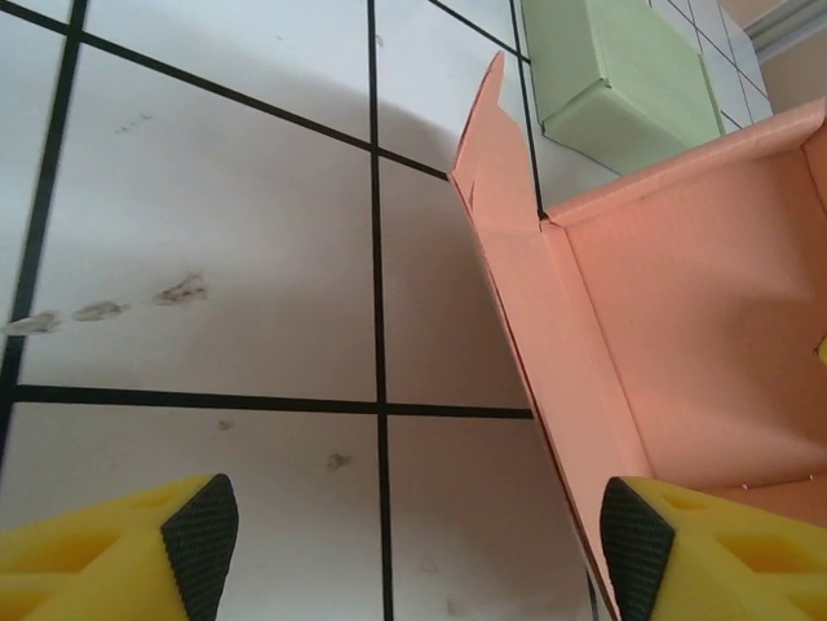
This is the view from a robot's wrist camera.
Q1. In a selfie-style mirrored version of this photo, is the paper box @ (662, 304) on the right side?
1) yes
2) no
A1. 2) no

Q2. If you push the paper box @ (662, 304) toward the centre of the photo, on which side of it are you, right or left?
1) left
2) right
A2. 2) right

